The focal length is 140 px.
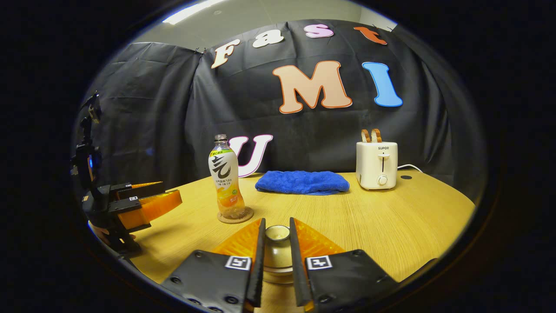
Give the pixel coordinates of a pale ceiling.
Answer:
(269, 11)

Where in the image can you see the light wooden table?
(390,218)

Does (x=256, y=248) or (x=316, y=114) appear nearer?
(x=256, y=248)

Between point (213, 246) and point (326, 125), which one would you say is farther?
point (326, 125)

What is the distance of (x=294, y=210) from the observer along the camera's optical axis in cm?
33.4

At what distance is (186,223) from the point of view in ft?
0.86

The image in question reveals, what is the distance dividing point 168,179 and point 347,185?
1074 mm

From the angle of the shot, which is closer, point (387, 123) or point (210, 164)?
point (210, 164)

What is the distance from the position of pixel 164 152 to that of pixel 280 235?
1.04m

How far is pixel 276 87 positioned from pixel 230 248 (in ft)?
2.65

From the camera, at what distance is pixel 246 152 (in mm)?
832

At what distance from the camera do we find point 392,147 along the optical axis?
0.31 metres

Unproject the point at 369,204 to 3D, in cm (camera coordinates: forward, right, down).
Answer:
(29.0, 23.8, 13.2)

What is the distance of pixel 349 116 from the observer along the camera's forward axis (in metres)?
0.57

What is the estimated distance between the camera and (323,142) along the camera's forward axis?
2.165 ft

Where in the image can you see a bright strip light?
(191, 11)

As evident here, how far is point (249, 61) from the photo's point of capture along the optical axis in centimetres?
72.5

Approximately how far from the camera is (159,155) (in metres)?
0.71

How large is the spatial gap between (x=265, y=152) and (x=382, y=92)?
2.437 ft

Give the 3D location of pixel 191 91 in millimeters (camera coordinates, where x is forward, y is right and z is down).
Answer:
(917, -765, -677)
